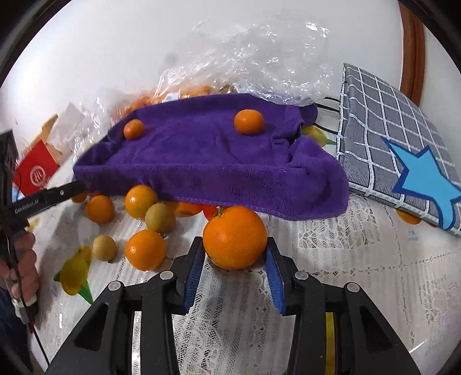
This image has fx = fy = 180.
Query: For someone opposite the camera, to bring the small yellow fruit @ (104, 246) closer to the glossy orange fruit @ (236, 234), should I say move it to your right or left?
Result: left
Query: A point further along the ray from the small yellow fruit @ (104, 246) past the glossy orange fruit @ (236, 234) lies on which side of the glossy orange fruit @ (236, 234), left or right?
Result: right
